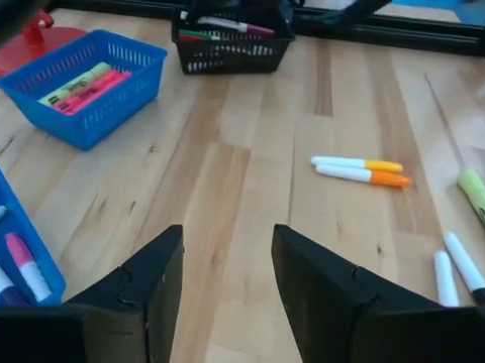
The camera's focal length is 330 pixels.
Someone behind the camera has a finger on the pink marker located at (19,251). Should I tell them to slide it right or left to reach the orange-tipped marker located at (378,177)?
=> right
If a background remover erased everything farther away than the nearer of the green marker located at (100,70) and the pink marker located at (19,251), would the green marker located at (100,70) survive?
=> no
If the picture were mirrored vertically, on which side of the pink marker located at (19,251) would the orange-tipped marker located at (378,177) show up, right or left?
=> right
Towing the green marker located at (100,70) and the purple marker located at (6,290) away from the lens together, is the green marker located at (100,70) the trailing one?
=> no
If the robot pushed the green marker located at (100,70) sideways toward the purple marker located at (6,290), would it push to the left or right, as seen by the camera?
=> left
